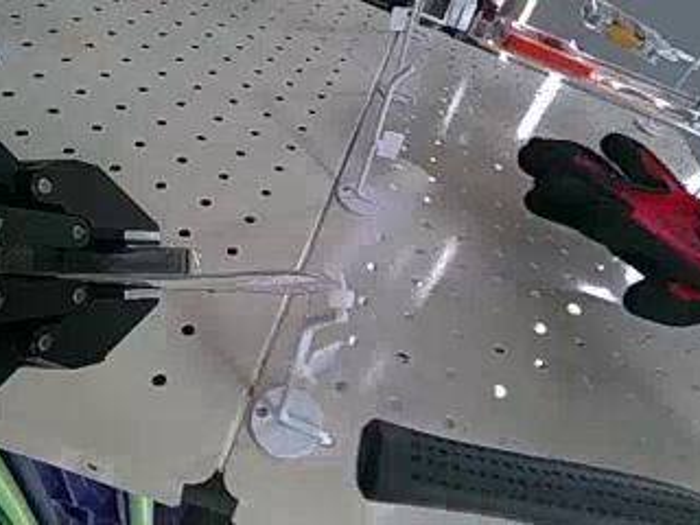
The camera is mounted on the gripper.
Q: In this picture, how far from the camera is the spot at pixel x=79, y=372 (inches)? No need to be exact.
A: 8 in
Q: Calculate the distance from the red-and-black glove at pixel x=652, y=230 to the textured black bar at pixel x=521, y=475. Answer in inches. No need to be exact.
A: 7 in
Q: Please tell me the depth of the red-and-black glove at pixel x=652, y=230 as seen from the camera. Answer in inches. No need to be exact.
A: 10 in
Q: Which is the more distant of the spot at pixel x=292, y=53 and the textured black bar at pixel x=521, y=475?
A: The spot at pixel x=292, y=53
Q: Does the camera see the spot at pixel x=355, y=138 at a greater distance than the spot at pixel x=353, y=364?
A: Yes
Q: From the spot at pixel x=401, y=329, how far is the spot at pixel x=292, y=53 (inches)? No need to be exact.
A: 12 in
